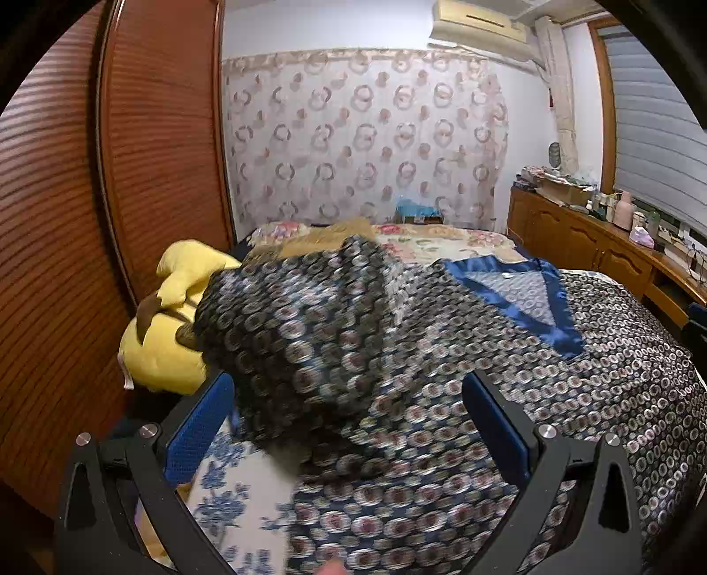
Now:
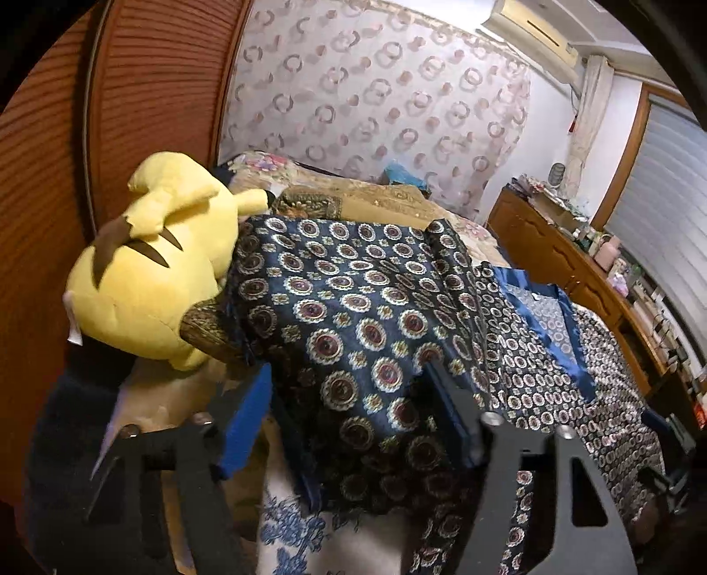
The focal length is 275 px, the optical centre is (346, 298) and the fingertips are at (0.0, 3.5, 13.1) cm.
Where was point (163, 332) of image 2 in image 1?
[193, 371]
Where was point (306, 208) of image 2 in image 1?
[261, 259]
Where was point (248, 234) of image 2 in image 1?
[210, 285]
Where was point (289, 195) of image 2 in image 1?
[251, 253]
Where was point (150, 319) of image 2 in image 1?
[182, 362]
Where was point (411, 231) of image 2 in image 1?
[326, 252]
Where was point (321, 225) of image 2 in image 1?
[258, 266]
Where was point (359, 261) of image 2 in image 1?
[278, 282]
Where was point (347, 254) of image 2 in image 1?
[271, 280]
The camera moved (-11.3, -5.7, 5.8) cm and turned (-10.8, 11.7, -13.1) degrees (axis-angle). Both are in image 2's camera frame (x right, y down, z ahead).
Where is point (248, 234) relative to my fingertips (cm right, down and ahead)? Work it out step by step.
In image 1: (210, 285)
Lens distortion: too large to triangulate
Estimated depth: about 14.1 cm
Right of the camera: about -5.3 cm
Down from the camera: about -3.5 cm
Offset = (right, down, depth) - fingertips = (-5.3, -3.5, 14.1) - (0.0, 3.5, 13.1) = (-5.3, -7.0, 1.0) cm
Is that point where the fingertips would close? no
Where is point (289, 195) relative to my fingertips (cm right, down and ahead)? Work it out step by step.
In image 1: (251, 253)
Lens distortion: small
With the camera's turn undone = (251, 253) rotated by (10.8, -11.7, 13.1) degrees = (196, 159)
Shift in x = 196 - 289 = -93 px
Pixels from centre = 196 - 346 = -150 px
Depth = (focal length * move right - pixels from centre * move ahead) / shift = (275 * (-11.3) - (-150) * 5.8) / (-93) = (-3107.5 - (-870)) / (-93) = -2237.5 / (-93) = 24.1 cm
Right of the camera: about -5.3 cm
Down from the camera: about -9.6 cm
Offset = (right, down, depth) - fingertips = (-5.3, -9.6, 24.1) - (0.0, 3.5, 13.1) = (-5.3, -13.1, 11.0) cm
Is that point where the fingertips would close? no
